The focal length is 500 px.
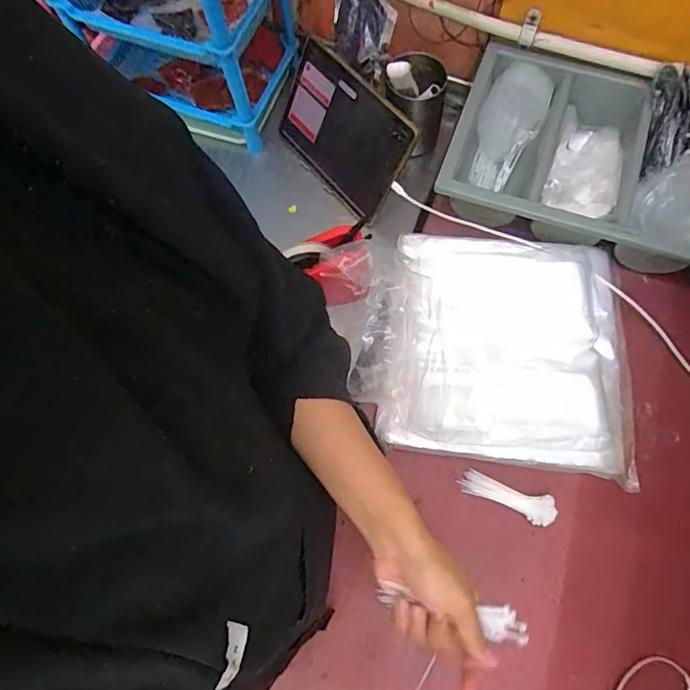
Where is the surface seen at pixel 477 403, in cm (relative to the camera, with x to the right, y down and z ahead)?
(16.2, 7.1, 60.7)

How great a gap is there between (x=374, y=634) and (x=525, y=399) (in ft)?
1.06

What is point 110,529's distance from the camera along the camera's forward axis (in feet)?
0.71

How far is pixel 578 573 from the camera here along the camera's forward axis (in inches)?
22.97

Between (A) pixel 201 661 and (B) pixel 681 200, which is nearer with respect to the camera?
(A) pixel 201 661

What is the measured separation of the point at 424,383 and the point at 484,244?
223mm

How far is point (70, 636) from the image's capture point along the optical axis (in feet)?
0.64

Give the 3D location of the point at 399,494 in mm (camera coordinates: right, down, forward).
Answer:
(44, 121, 405)

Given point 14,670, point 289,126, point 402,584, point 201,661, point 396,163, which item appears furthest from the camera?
point 289,126

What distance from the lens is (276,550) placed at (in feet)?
1.11

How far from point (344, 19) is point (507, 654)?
0.88 m

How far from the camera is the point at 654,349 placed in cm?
67.9

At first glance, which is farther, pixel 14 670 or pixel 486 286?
pixel 486 286

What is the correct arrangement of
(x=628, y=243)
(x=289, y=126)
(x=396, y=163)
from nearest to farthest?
(x=628, y=243) → (x=396, y=163) → (x=289, y=126)

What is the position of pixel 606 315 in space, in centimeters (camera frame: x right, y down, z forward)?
(35.6, -4.0, 67.9)

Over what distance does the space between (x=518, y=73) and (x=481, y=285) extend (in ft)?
1.23

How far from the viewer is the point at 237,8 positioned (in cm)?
78.2

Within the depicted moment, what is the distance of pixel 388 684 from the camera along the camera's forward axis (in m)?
0.54

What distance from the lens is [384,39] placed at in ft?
2.27

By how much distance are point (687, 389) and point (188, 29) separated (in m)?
0.89

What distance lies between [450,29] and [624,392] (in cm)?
61.2

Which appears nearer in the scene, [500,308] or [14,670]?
[14,670]

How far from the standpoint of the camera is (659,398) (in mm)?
660
